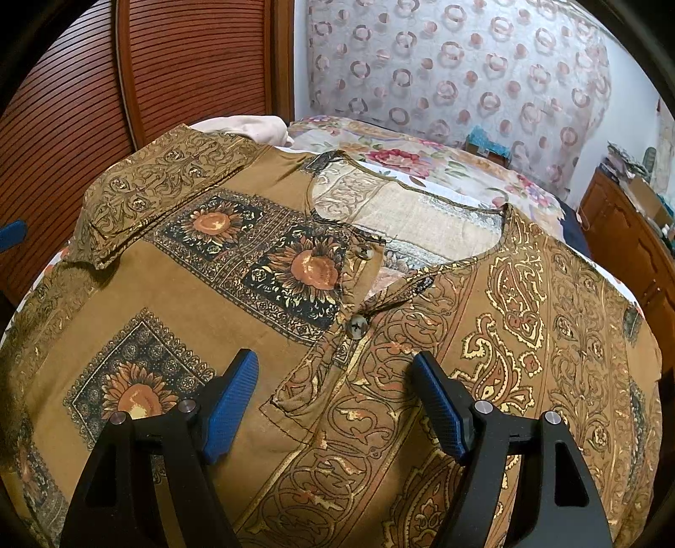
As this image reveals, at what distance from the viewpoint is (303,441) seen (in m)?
0.090

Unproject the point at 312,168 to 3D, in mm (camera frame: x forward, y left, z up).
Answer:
(228, 23, 112)

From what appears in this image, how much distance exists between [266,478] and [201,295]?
0.102 m

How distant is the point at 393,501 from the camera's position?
7.5 centimetres

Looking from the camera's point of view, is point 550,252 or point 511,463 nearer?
point 511,463

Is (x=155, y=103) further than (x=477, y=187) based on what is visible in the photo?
No

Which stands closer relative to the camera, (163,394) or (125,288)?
(163,394)

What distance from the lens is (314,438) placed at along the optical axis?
3.58 inches

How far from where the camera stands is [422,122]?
152.6cm

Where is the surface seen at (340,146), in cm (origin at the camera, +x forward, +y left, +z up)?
(93.8, -1.1, 56.4)

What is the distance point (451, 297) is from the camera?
13.7cm

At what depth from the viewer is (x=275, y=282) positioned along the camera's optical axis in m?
0.142

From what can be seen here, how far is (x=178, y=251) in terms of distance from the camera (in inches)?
6.17

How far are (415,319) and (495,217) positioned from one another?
14.5cm

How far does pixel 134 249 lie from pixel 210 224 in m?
0.068

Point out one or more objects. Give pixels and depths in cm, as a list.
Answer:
- shirt [380, 316]: 12.8 cm
- buttons [357, 327]: 12.3 cm

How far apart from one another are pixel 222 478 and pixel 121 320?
4.51 inches

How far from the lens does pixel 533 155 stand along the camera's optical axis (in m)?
1.264
